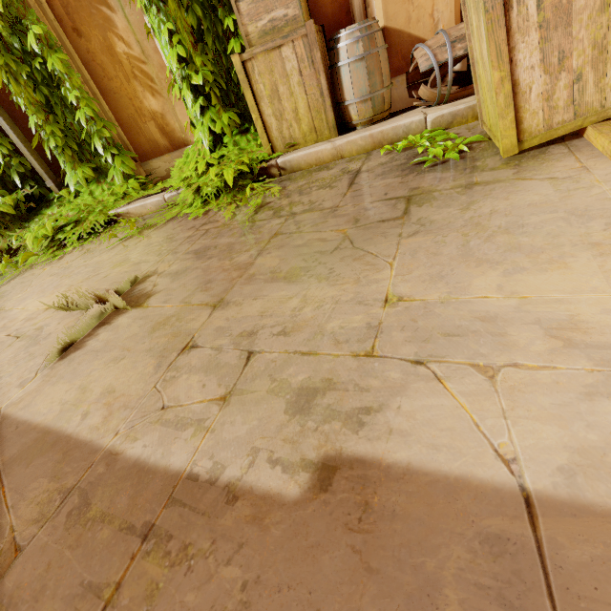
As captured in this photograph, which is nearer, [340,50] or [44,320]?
[44,320]

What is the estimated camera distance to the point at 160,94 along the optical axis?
4.07 meters

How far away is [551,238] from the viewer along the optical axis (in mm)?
1206

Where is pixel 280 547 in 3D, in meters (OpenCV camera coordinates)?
(-0.06, 0.54, 0.68)

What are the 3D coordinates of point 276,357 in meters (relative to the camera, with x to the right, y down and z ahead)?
(-0.11, 0.20, 1.16)

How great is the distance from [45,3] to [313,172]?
3953 mm

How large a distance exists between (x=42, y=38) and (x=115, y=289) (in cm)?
387

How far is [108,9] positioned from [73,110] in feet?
4.15

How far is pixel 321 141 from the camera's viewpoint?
3359 millimetres

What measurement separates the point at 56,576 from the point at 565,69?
292 centimetres

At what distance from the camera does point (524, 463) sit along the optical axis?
0.67m

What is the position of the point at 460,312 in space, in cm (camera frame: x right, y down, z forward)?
(53, 2, 105)

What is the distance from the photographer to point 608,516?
56 centimetres

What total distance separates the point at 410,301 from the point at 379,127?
2430 millimetres

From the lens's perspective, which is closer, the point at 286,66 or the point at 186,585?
the point at 186,585

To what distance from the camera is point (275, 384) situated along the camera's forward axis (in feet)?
3.46

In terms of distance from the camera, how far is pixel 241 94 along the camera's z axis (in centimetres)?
360

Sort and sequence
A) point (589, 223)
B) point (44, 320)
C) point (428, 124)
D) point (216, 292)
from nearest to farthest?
point (589, 223), point (216, 292), point (44, 320), point (428, 124)

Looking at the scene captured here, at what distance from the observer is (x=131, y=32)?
3.70 meters

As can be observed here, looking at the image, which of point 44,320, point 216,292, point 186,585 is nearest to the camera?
point 186,585

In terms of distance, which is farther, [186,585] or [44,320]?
[44,320]

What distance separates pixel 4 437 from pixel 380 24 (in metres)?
4.34

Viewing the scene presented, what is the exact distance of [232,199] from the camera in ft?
10.5
